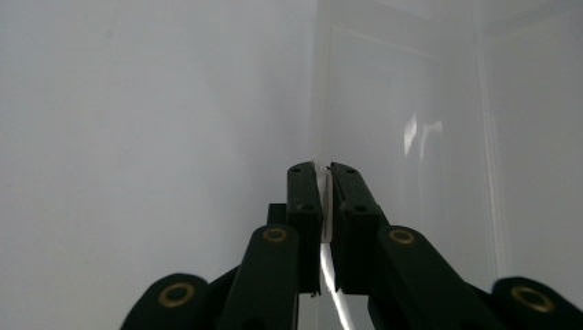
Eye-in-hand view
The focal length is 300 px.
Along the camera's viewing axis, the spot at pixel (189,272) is 12 cm out.
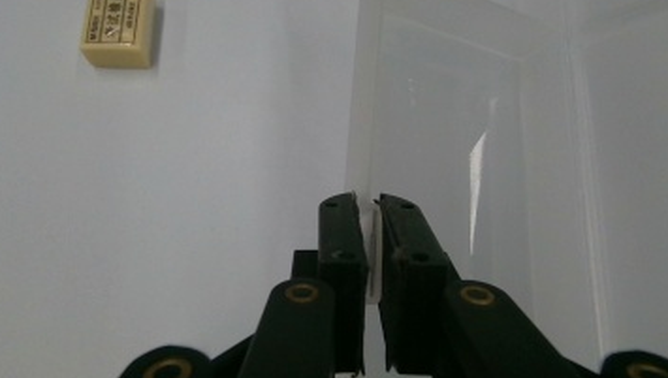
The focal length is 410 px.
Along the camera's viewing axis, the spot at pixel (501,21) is 13 cm out.
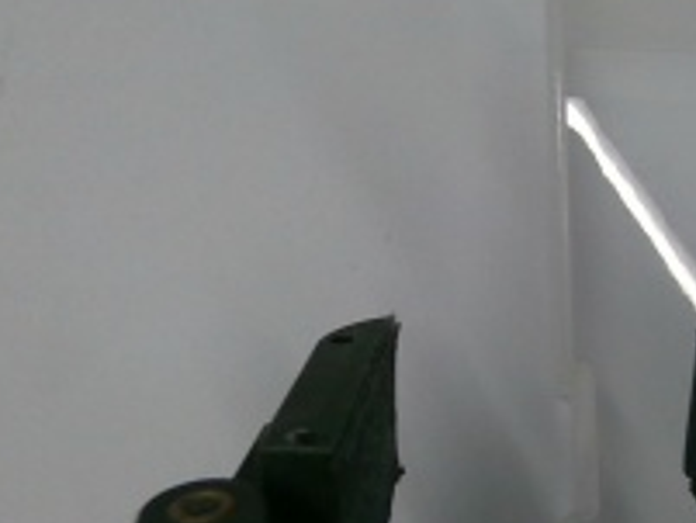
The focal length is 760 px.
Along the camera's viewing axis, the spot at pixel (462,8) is 16 cm out.
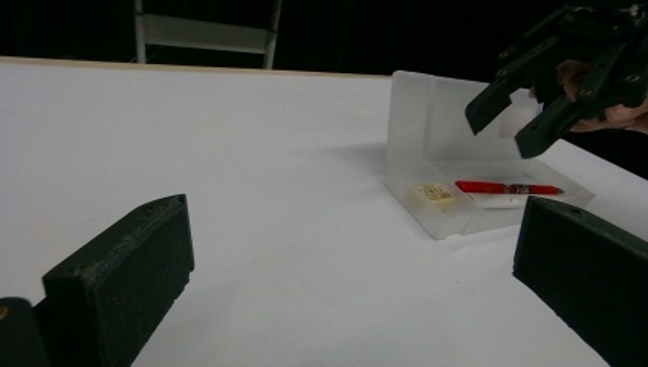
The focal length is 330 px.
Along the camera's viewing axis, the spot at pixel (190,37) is 127 cm out.
